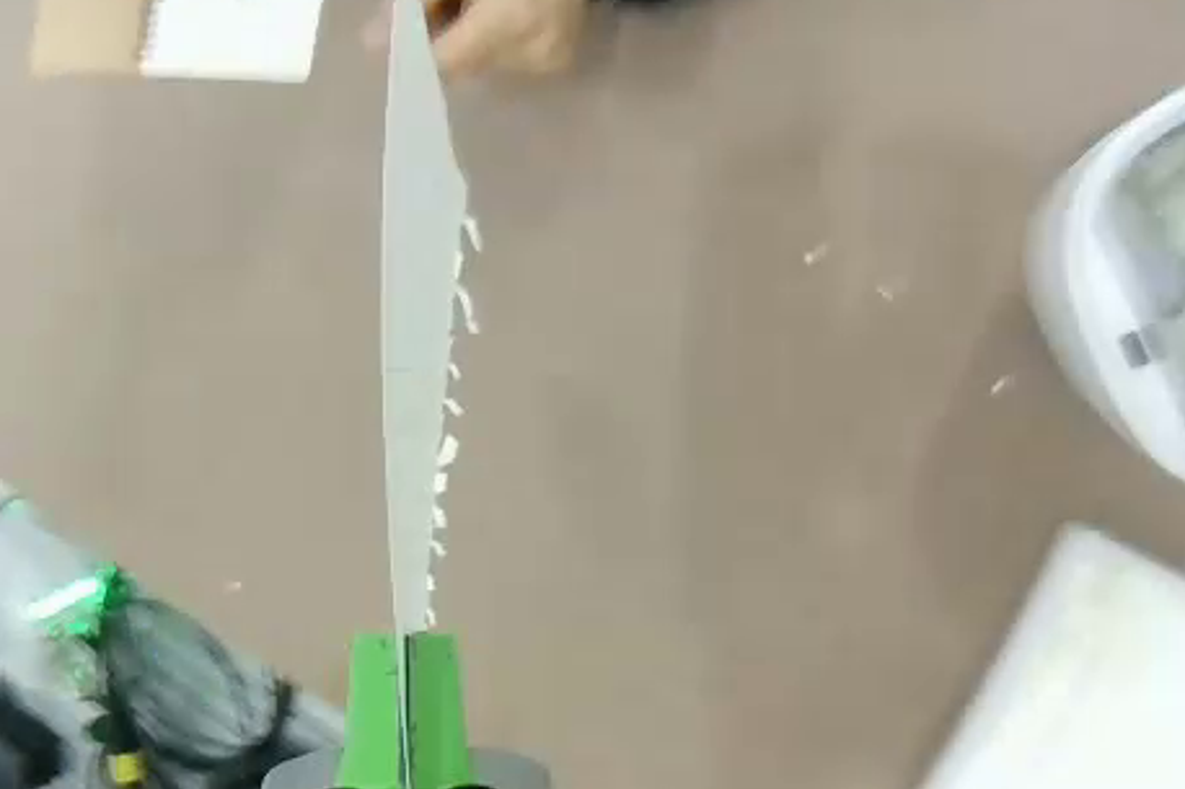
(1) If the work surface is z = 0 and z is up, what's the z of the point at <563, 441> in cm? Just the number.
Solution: 0
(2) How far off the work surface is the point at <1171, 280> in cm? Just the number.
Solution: 7
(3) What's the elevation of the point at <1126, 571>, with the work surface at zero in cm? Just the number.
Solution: 3
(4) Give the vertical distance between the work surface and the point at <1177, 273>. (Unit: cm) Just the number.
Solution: 7
